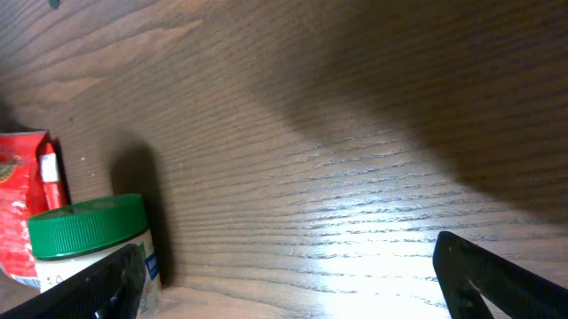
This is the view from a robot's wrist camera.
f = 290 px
<question>How far is the jar displaced sideways from the gripper fingers, in metres?</question>
<answer>left: 0.118</answer>
<question>Is the jar still farther away than 0.1 m along the line the tool tip is pointing? Write 1 for yes and 0 for no.</question>
<answer>0</answer>
